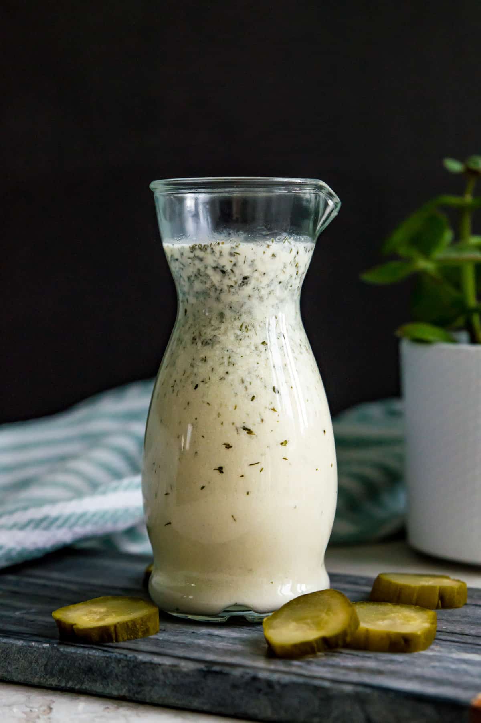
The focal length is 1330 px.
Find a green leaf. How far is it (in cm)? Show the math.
Location: (425, 332)
Endpoints: (397, 329), (455, 339)
Apparent span = √((455 − 397)² + (339 − 329)²) = 59 px
Physical span ≈ 2.5 cm
Distance from the camera = focal length × physical span / apparent span = 1330 × 2.5 / 59 = 56.4 cm
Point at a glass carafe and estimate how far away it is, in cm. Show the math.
Location: (240, 405)
Endpoints: (233, 614), (244, 180)
Apparent span = √((244 − 233)² + (614 − 180)²) = 434 px
Physical span ≈ 15.5 cm
Distance from the camera = focal length × physical span / apparent span = 1330 × 15.5 / 434 = 47.5 cm
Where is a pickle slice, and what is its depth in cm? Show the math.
Location: (107, 619)
Endpoints: (56, 623), (158, 616)
Apparent span = √((158 − 56)² + (623 − 616)²) = 102 px
Physical span ≈ 3.5 cm
Distance from the camera = focal length × physical span / apparent span = 1330 × 3.5 / 102 = 45.6 cm
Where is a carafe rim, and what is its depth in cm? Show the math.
Location: (243, 186)
Endpoints: (150, 183), (331, 188)
Apparent span = √((331 − 150)² + (188 − 183)²) = 181 px
Physical span ≈ 6.4 cm
Distance from the camera = focal length × physical span / apparent span = 1330 × 6.4 / 181 = 47.0 cm
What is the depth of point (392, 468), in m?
0.663
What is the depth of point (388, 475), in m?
0.658
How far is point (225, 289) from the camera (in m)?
0.474
